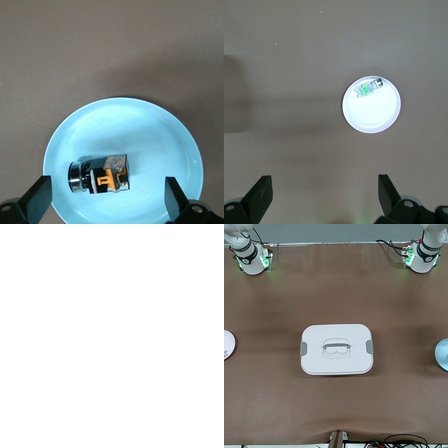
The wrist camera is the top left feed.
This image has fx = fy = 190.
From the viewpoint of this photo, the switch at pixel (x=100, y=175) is 206 millimetres away.
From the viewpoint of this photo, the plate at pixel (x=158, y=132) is 222 millimetres away.
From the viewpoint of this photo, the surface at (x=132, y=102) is 211 millimetres away.
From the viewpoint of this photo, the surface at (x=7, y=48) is 232 millimetres away.
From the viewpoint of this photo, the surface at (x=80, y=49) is 224 millimetres away.
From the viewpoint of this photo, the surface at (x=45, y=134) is 243 millimetres away.
